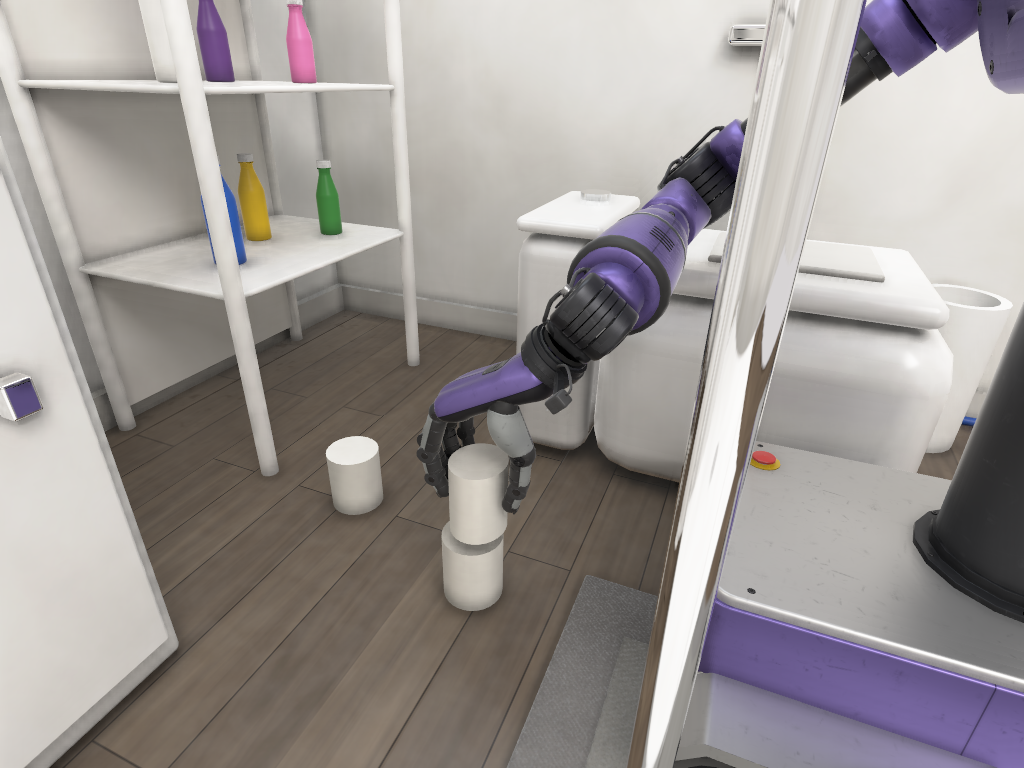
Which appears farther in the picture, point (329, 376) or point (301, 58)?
point (329, 376)

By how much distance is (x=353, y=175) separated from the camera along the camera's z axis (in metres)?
1.943

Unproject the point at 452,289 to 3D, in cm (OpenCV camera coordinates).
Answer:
(-20.0, -31.7, 198.1)

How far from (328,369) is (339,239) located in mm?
416

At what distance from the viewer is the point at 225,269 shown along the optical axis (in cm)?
106.0

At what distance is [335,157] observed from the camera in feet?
6.367

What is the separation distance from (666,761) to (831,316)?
910 mm

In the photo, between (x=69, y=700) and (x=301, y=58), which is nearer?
(x=69, y=700)

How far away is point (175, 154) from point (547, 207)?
906 mm

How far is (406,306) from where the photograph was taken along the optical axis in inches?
66.10

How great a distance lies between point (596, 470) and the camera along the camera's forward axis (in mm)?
1315

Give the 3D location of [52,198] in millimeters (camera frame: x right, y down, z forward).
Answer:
(-911, -368, 1170)

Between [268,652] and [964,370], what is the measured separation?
1.493m

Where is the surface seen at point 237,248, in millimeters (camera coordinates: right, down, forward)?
(-585, -289, 1257)

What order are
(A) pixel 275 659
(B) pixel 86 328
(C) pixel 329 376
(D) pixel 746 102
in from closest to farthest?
(A) pixel 275 659 → (B) pixel 86 328 → (D) pixel 746 102 → (C) pixel 329 376

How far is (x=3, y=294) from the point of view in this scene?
22.48 inches

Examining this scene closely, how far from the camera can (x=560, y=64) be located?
61.34 inches

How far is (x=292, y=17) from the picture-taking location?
1297 mm

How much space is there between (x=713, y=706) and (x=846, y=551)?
0.785ft

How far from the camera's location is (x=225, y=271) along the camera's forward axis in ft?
3.483

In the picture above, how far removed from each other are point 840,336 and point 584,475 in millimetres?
571

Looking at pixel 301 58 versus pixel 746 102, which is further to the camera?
pixel 746 102

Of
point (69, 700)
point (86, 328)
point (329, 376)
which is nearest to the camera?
point (69, 700)
